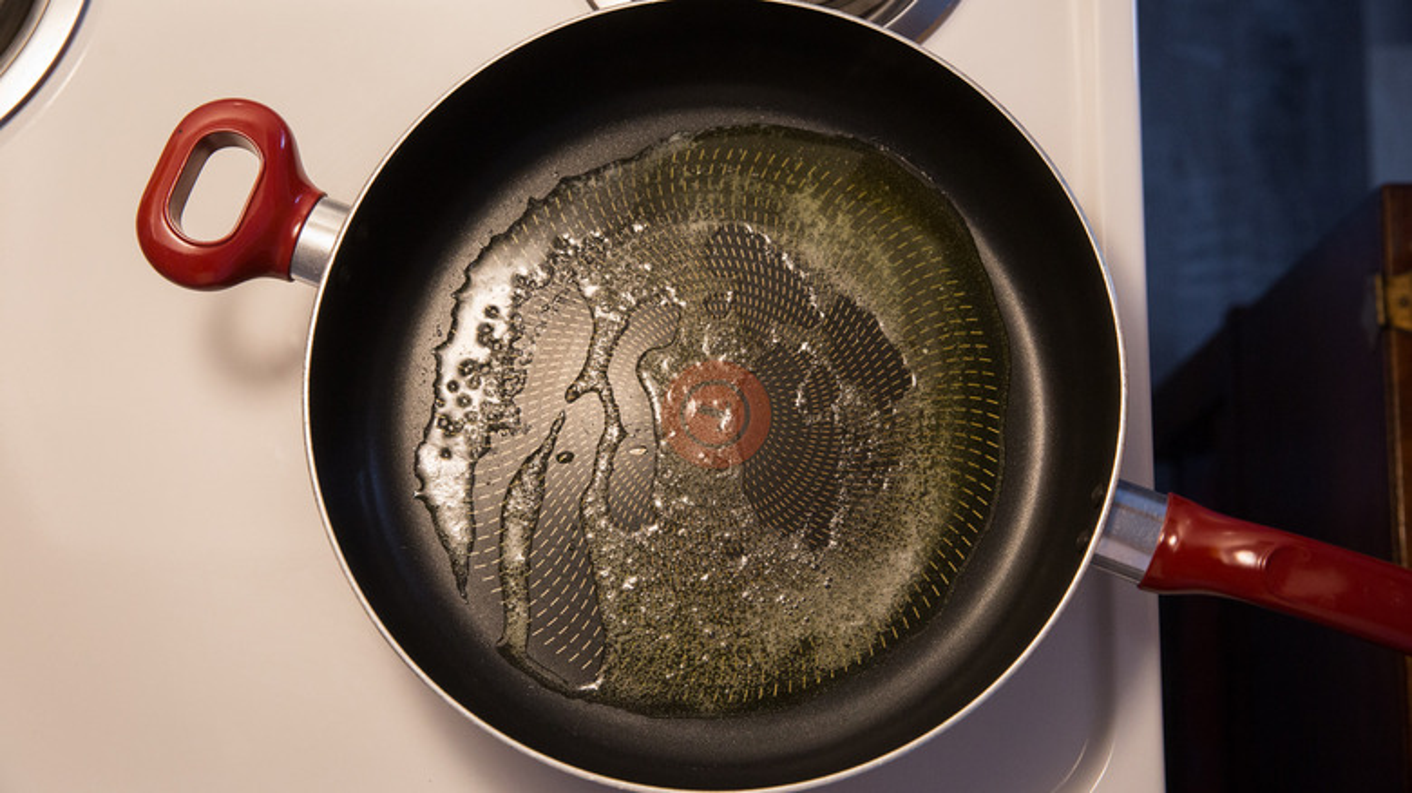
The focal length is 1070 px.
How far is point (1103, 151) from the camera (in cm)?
42.1
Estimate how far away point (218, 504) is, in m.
0.42
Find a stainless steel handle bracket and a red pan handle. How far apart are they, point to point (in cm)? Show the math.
Stainless steel handle bracket: at (1132, 531), depth ≈ 37.6 cm
Red pan handle: at (257, 216), depth ≈ 37.4 cm
Gap in the image plane ≈ 32.6 cm
Depth gap = 37.6 - 37.4 = 0.2 cm
Total distance = √(gap in the image plane² + depth gap²) = √(32.6² + 0.2²) = 32.6 cm
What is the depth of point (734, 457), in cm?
42.5
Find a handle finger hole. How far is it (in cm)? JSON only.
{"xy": [214, 187], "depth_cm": 42.6}
